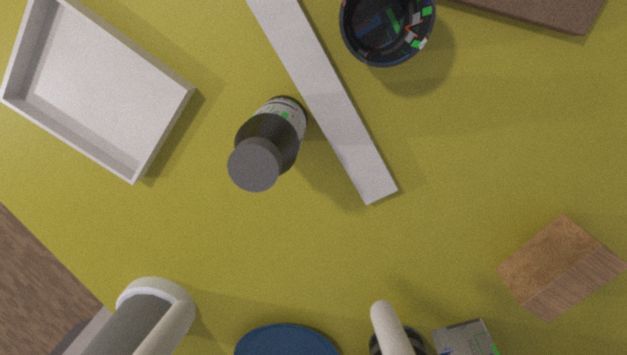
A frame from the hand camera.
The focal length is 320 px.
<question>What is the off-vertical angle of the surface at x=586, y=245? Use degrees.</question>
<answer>0</answer>
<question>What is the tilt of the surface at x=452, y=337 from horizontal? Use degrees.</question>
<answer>90</answer>
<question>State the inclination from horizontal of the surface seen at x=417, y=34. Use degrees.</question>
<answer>84</answer>
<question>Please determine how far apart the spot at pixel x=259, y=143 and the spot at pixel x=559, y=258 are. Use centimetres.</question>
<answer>28.9</answer>
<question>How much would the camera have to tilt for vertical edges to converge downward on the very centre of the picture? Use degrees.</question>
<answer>24</answer>
